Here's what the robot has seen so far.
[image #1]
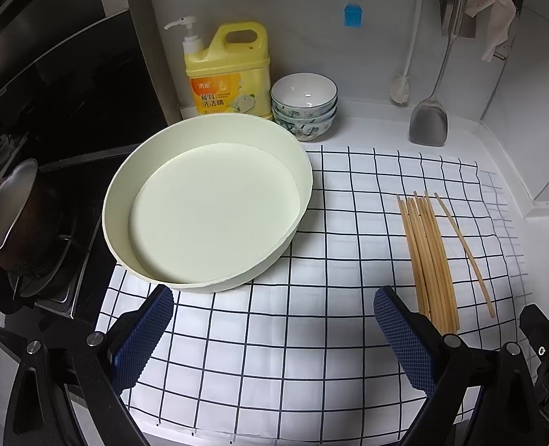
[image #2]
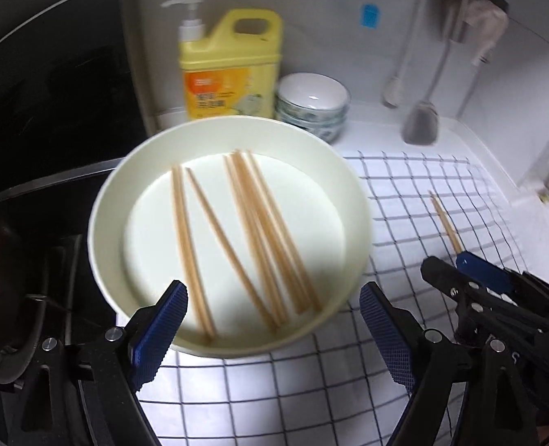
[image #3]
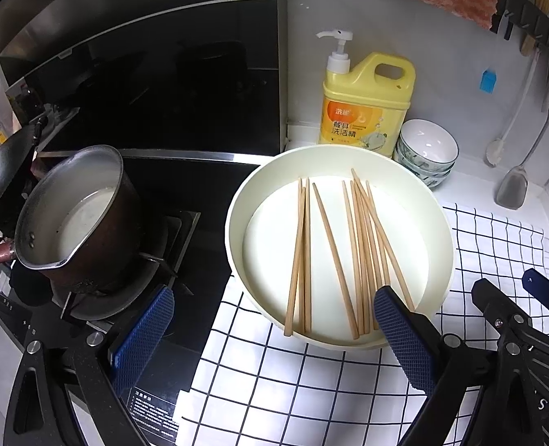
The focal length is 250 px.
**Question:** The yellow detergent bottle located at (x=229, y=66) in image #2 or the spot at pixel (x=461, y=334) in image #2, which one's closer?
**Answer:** spot at pixel (x=461, y=334) in image #2

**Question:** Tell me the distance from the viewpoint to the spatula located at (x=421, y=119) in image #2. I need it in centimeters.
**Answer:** 41.0

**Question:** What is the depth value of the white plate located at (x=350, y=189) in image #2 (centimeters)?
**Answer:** 27.7

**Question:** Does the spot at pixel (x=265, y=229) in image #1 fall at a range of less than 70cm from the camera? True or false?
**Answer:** true

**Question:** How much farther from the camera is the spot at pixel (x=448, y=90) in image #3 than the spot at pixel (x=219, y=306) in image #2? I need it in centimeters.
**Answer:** 10.1

